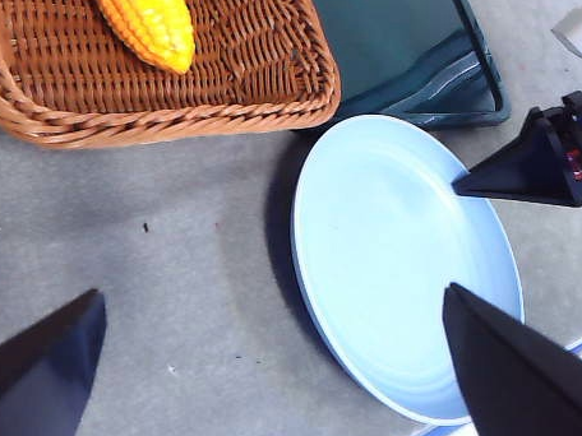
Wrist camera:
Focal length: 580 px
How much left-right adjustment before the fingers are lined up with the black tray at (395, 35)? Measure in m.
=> right by 0.100 m
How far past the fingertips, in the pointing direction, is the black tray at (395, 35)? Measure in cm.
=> about 39.8 cm
